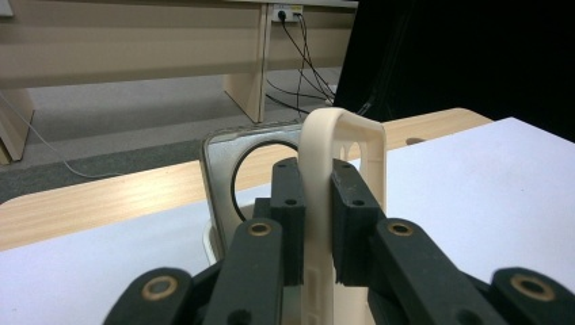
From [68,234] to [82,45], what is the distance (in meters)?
1.285

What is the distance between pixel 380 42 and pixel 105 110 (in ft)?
5.268

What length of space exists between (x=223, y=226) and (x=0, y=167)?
1.650 metres

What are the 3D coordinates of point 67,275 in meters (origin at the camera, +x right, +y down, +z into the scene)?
(-0.164, 0.084, 0.218)

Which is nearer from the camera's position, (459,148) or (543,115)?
(459,148)

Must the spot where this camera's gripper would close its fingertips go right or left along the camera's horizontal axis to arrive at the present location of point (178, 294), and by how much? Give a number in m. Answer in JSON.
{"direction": "left", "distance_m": 0.030}

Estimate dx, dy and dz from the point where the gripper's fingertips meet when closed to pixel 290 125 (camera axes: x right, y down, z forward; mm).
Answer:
(-7, -29, 56)

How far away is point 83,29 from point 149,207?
1243 millimetres

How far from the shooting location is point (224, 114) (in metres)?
1.890

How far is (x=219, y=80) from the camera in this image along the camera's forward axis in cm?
234.2

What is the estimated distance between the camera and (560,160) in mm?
451

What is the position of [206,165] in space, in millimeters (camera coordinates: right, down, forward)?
(-39, 1, 143)

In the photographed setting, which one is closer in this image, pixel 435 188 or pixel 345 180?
pixel 345 180

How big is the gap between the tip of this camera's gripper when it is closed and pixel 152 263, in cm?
18.3

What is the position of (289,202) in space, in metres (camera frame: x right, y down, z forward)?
(0.001, 0.011, 0.082)

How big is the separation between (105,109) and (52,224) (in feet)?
5.837

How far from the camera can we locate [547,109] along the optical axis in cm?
97.8

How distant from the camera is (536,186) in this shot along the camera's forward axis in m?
0.387

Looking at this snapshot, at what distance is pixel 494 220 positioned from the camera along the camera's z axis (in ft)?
1.061

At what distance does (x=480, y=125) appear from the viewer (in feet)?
1.889

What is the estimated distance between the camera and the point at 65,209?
0.975ft

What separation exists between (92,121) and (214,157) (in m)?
1.855

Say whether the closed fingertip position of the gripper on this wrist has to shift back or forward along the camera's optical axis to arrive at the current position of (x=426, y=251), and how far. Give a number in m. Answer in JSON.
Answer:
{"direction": "back", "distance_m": 0.051}

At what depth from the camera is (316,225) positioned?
0.095 m

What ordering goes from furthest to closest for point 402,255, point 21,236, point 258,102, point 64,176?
point 258,102, point 64,176, point 21,236, point 402,255

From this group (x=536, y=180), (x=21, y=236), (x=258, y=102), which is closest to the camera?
(x=21, y=236)

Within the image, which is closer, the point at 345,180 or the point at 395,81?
the point at 345,180
